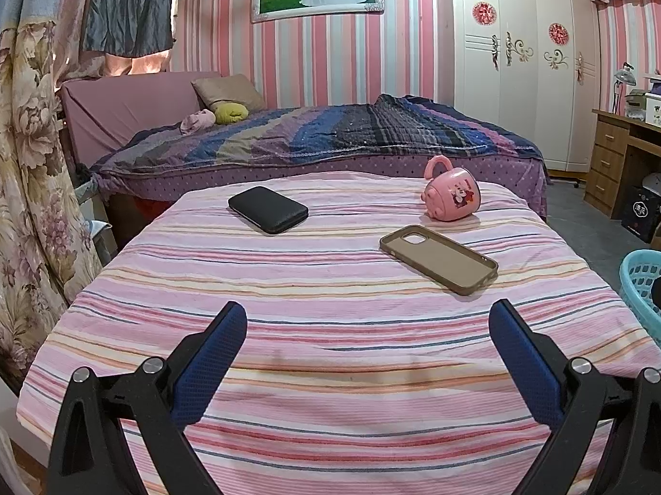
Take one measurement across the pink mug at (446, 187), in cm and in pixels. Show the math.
True span ≈ 8.7 cm
Edge pixels: (421, 197), (473, 177)
Apparent span = sqrt((473 - 421)^2 + (197 - 177)^2) = 56 px
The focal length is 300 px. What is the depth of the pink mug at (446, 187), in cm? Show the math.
Distance = focal length * true span / apparent span = 300 * 8.7 / 56 = 46.6 cm
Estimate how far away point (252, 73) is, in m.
2.624
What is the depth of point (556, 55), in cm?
192.2
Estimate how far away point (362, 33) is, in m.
2.467
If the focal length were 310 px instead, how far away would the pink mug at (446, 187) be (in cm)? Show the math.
Distance = focal length * true span / apparent span = 310 * 8.7 / 56 = 48.2 cm
